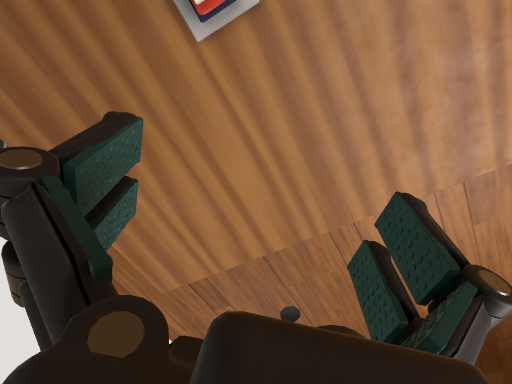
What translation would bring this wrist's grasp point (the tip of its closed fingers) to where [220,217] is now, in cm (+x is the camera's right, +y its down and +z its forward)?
(-6.5, 4.1, 38.2)

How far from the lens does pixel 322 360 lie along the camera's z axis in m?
0.027

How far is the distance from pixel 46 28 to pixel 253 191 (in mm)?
357

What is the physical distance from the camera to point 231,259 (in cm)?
57.2

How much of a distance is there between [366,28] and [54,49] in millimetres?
405

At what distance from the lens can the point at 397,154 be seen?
441 mm

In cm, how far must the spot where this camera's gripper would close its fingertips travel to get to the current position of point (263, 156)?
32.2

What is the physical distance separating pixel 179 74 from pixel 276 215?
27.3cm

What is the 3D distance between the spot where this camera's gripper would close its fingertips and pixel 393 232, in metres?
0.060

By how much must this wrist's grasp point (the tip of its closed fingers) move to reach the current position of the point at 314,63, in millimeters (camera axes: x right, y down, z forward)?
(75, -174, 243)

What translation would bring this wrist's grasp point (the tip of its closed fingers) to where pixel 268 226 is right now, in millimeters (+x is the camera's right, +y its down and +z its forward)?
(21, 58, 388)

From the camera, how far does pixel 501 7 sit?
33.9cm

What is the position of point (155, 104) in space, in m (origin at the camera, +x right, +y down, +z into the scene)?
(-0.145, -0.126, 0.415)

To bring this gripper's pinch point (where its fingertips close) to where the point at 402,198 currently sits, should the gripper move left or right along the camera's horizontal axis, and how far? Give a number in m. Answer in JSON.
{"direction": "right", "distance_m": 0.062}

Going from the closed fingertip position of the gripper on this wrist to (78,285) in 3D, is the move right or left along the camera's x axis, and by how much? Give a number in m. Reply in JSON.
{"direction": "left", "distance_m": 0.036}

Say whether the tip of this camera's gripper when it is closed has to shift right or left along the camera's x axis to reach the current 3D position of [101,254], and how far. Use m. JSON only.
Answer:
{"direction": "left", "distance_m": 0.033}

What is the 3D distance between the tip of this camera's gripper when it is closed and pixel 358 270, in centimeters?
6.0

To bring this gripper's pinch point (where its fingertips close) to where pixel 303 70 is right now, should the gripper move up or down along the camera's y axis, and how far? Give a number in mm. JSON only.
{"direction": "up", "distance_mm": 167}

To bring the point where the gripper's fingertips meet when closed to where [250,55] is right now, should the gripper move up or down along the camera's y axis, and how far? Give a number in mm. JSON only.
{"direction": "up", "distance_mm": 183}

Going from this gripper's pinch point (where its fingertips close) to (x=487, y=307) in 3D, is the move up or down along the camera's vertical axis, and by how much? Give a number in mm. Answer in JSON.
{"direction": "down", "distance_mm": 29}
